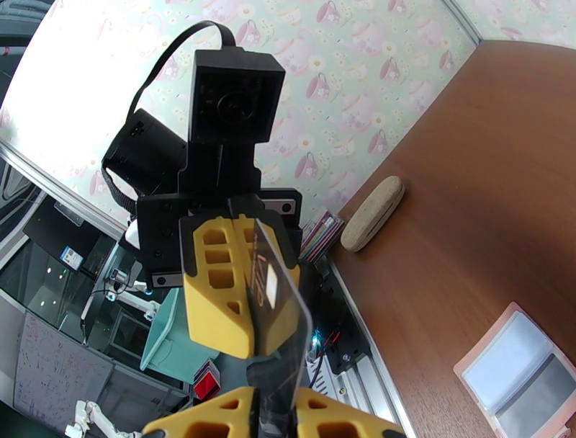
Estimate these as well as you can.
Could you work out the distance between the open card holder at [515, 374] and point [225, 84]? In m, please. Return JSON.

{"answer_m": 0.336}

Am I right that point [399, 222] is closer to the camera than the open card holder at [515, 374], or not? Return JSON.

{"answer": false}

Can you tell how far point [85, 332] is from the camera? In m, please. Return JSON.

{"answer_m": 0.664}

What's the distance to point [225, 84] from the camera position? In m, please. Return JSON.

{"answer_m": 0.112}

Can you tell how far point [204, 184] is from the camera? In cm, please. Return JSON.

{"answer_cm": 16.7}

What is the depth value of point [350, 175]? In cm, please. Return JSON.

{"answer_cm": 70.4}

